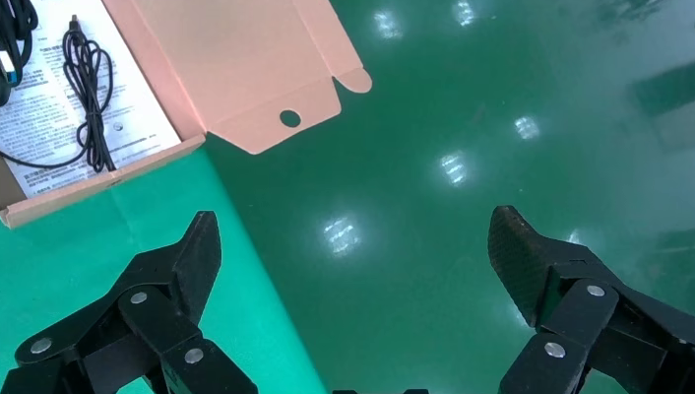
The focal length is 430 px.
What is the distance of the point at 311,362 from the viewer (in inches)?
18.98

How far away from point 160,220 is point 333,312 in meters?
0.239

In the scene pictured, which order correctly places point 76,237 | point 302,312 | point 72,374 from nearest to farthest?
point 72,374 → point 76,237 → point 302,312

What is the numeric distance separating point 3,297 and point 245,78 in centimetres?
29.1

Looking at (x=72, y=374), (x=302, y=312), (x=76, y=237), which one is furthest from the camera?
(x=302, y=312)

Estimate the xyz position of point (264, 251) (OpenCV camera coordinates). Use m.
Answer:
(-0.098, 0.064, 0.499)

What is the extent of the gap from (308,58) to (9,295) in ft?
1.207

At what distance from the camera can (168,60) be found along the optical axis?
405 mm

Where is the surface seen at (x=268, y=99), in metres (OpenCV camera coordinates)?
(-0.084, -0.102, 0.450)

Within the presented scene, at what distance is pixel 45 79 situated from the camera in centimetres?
39.1

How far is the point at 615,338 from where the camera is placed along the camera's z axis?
100 mm

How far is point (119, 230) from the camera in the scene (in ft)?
1.307

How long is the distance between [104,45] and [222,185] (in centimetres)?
18.7

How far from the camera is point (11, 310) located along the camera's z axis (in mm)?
335

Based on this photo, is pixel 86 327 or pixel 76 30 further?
pixel 76 30

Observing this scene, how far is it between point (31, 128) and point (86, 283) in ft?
0.492

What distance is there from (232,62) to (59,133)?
0.584 feet

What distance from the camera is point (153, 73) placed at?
435mm

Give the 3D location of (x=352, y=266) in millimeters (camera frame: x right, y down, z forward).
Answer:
(7, 93, 578)

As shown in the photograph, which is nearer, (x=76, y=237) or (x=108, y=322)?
(x=108, y=322)

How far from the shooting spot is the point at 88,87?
402 mm

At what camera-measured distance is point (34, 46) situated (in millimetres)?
393

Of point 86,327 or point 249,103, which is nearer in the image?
point 86,327
